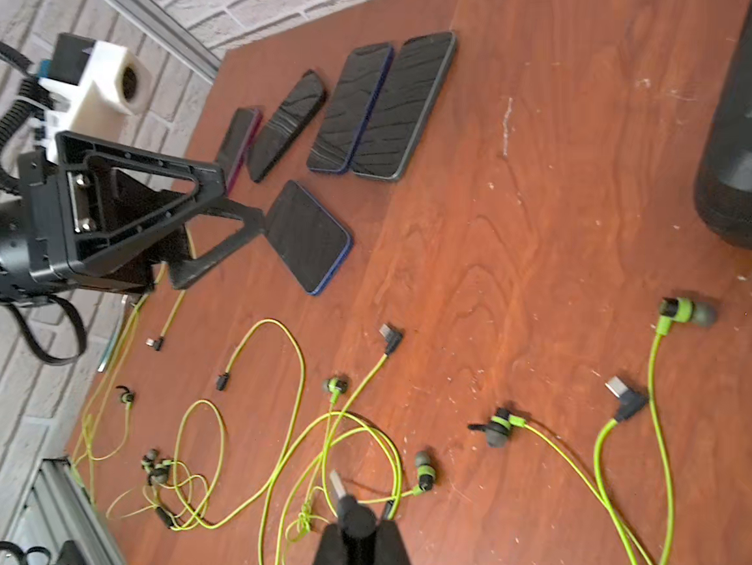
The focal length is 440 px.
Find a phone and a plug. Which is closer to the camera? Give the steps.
Phone: at (421, 65), depth ~ 43.7 cm
Plug: at (634, 399), depth ~ 23.9 cm
Depths: 23.9 < 43.7
Answer: plug
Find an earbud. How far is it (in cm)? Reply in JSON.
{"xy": [678, 310], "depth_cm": 23.5}
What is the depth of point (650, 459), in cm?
23.2
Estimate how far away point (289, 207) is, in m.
0.51
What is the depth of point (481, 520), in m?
0.28
